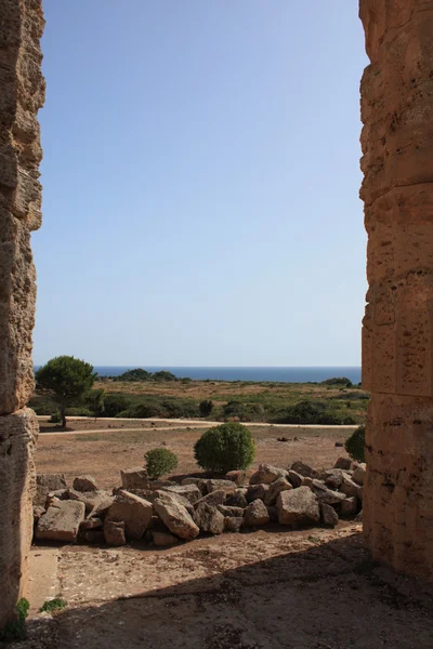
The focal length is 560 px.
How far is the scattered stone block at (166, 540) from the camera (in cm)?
752.0
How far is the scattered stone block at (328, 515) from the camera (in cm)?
834.4
